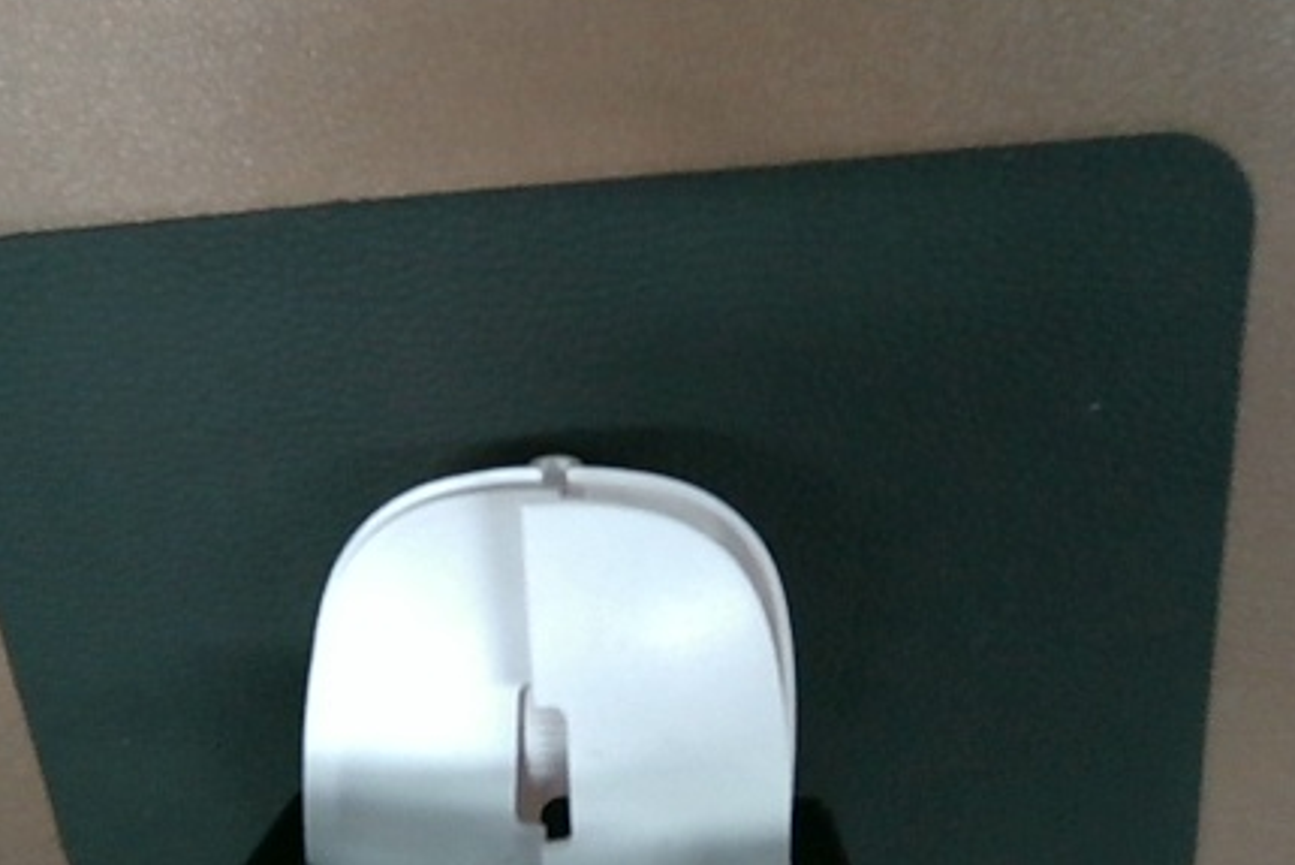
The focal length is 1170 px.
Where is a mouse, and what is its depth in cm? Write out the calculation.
Pixel: (549, 745)
Edge pixels: (305, 809), (790, 809)
Size in pixels = 790 − 305 = 485 px
True size ≈ 5.3 cm
Depth = focal length × true size ÷ size in pixels = 1170 × 5.3 ÷ 485 = 12.8 cm
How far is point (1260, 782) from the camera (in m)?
0.165
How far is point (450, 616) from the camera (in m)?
0.124
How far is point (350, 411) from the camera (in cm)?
14.3
